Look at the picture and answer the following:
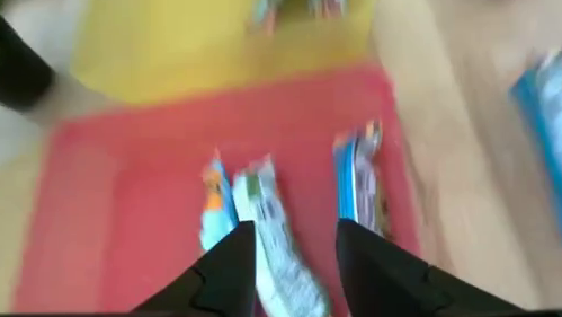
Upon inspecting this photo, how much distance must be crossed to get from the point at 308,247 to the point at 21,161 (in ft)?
0.982

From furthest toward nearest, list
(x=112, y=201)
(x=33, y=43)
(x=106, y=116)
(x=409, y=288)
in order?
(x=33, y=43)
(x=112, y=201)
(x=106, y=116)
(x=409, y=288)

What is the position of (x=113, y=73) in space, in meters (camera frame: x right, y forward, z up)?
(-0.145, 0.307, 0.073)

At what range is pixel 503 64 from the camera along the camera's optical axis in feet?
0.853

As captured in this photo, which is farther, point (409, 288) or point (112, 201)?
point (112, 201)

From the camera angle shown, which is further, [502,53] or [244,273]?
[502,53]

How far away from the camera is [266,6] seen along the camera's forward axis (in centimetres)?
32.6

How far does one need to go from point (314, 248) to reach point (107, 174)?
0.611ft

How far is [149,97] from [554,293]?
0.272 m

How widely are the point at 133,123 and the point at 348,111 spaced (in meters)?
0.158

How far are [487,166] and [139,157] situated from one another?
0.261 metres

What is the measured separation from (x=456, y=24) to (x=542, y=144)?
107mm

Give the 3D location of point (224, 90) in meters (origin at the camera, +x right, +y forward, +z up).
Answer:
(-0.037, 0.236, 0.044)

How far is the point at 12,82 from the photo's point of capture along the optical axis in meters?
0.342

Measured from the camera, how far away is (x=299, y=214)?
25.6cm

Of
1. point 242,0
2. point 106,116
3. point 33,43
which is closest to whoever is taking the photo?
point 106,116

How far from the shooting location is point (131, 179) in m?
0.301

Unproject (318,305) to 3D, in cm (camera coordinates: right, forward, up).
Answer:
(2.1, 21.1, -8.5)

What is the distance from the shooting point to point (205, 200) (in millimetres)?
277

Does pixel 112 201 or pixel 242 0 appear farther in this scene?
pixel 242 0

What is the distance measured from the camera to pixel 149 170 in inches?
11.77

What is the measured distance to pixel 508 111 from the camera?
0.813 feet

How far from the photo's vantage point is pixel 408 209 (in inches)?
9.12
